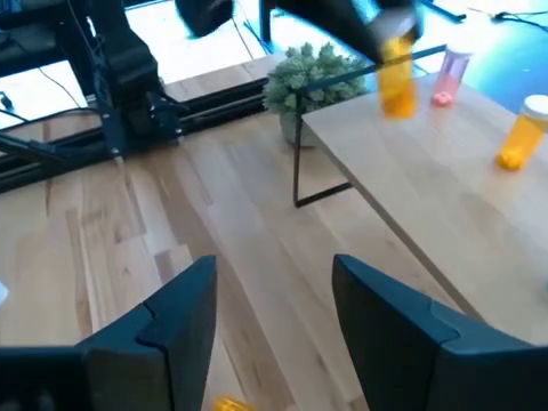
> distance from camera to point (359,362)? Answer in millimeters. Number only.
91
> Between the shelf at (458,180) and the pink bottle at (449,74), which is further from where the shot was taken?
pink bottle
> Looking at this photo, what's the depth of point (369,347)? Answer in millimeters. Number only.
85
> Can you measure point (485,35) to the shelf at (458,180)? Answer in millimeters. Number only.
2700
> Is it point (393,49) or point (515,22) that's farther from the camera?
point (515,22)
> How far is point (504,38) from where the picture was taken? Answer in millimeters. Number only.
2456
